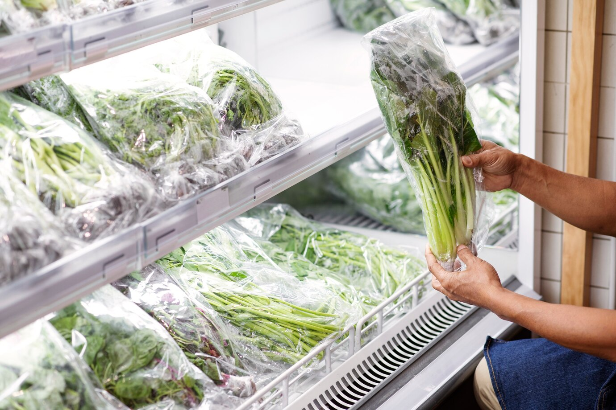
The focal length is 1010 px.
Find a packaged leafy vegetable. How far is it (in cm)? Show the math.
Location: (429, 129)
Edge pixels: (400, 18), (451, 267)
Apparent span = √((451 − 400)² + (267 − 18)²) = 254 px
True span ≈ 41.0 cm
Depth = focal length × true span / apparent span = 1010 × 41.0 / 254 = 163.0 cm
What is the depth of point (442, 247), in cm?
168.3
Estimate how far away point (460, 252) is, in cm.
167.3
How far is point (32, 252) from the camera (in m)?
1.276
